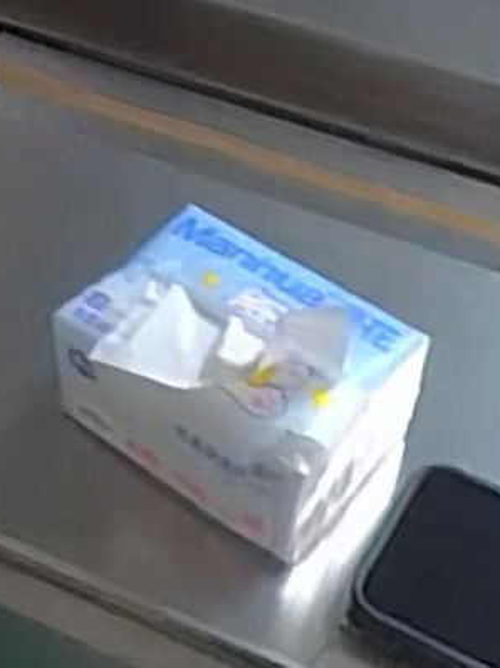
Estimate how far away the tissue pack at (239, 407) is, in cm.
49.7
